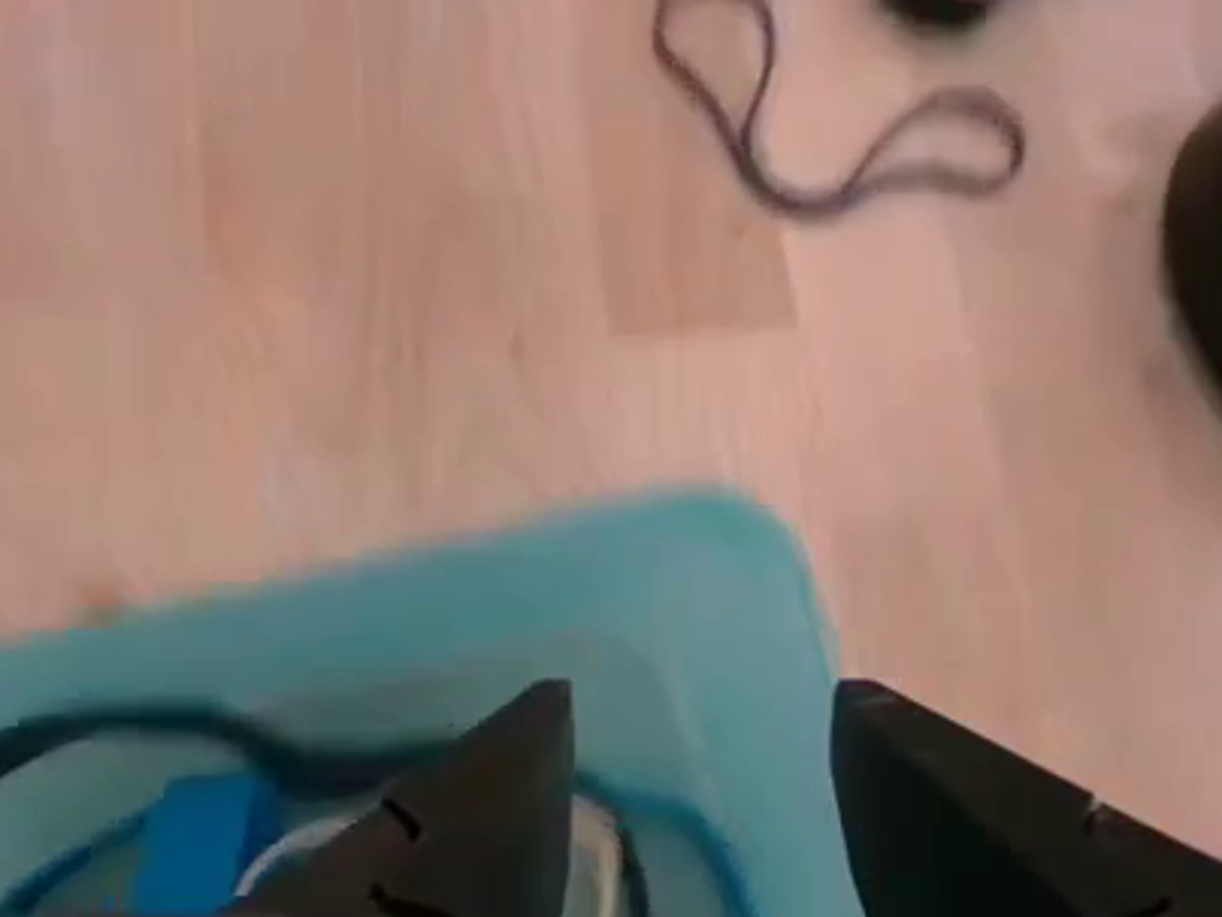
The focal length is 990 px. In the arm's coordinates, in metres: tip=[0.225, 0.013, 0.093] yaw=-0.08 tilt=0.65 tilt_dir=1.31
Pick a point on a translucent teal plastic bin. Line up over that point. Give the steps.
Translucent teal plastic bin: at (642, 600)
Going straight down, the gripper lands at: (590, 770)
Gap right in the image: about 0.012 m
Gap up in the image: about 0.037 m
Image right, in the arm's axes = (cos(yaw), sin(yaw)) = (cos(-0.08), sin(-0.08)) = (0.997, -0.080)
Image up, in the arm's axes = (-sin(yaw), cos(yaw)) = (0.080, 0.997)
Move = gap right * image right + gap up * image up = 0.012 * (0.997, -0.080) + 0.037 * (0.080, 0.997) = (0.015, 0.036) m
Target = tip + move = (0.225, 0.013) + (0.015, 0.036) = (0.240, 0.049) m
Distance to move = sqrt(0.015^2 + 0.036^2) = 0.039 m
Already lined up (within 0.02 m)? 0.039 >= 0.02, so no
